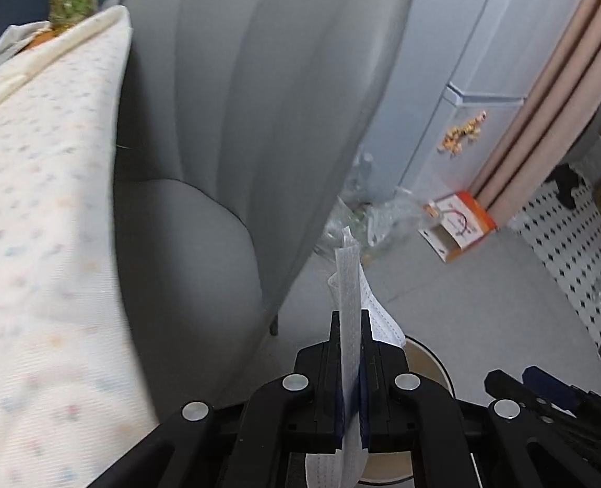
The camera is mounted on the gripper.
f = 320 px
1. Is the separation between the white mask located at x=350, y=302 and the camera under 4 centimetres? True or false?
False.
2. How far back from the lens is point x=203, y=54? Tell me briefly.
40.6 centimetres, roughly.
3. depth of point x=224, y=199
Tell me briefly.
Maybe 54.6 centimetres.
4. How far is point x=555, y=226 from where the picture was taken? Tell me briefly.
Depth: 135.7 centimetres.
5. What's the camera depth reading for point x=502, y=216? Tell me briefly.
Around 113.5 centimetres.
